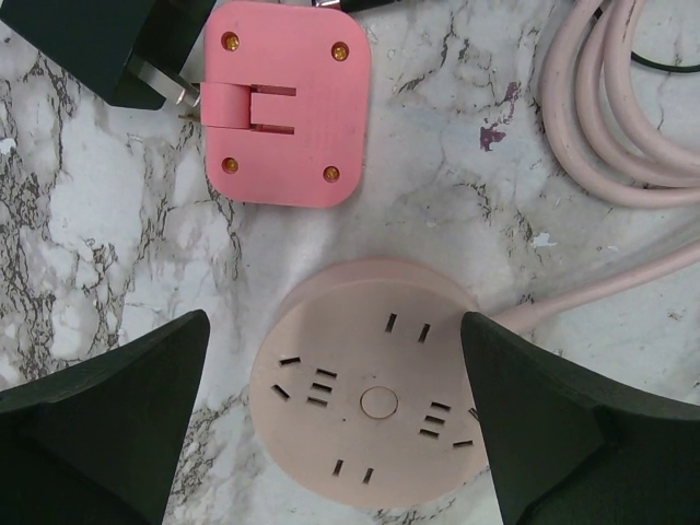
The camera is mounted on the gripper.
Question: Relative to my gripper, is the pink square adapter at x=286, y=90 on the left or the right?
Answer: left

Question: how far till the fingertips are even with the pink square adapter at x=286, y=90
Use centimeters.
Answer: 5.9

